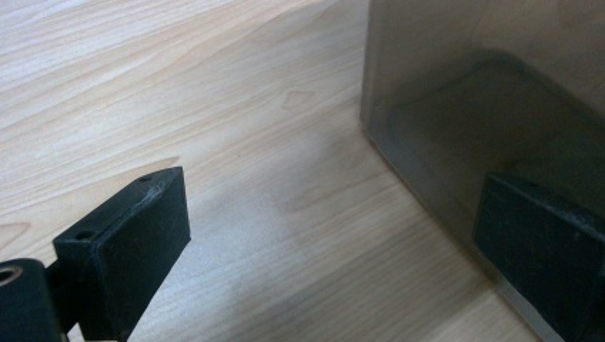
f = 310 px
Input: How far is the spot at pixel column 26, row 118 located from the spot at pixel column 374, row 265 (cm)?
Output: 20.4cm
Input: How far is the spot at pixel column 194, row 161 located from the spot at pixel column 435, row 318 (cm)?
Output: 13.2cm
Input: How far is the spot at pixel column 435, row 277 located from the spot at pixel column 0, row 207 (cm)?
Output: 20.4cm
